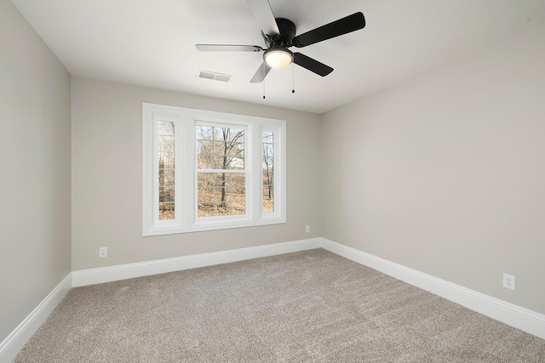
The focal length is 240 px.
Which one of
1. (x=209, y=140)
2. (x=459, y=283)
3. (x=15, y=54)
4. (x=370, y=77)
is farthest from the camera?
(x=209, y=140)

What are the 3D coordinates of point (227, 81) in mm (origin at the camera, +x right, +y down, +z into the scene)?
(-553, -1243, 3006)

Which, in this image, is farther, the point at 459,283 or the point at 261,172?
the point at 261,172

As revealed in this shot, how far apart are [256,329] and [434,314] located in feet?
5.33

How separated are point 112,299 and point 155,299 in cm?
44

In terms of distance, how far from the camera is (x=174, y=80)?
2.97m

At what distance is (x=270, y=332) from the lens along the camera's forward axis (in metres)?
1.96

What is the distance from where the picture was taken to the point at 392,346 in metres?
1.79

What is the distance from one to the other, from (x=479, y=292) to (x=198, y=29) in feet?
11.3

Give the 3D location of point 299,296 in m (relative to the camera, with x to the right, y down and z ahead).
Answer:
(0.29, 1.22, 2.58)

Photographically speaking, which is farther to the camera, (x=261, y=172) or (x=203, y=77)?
(x=261, y=172)

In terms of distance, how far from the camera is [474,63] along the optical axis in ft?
7.57

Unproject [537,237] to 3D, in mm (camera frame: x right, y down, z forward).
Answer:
(2122, 450, 1943)

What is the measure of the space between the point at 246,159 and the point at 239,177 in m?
0.31

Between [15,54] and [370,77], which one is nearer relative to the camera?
[15,54]

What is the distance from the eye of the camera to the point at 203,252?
350 cm

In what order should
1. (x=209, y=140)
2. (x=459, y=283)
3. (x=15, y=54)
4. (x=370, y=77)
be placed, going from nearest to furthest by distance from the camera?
(x=15, y=54) < (x=459, y=283) < (x=370, y=77) < (x=209, y=140)

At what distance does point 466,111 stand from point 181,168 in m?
3.36

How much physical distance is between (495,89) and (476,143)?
1.58 feet

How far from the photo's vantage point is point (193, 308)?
235 cm

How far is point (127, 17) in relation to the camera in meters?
1.86

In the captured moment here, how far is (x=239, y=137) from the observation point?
3.93 meters

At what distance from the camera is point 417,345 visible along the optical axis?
1796 mm
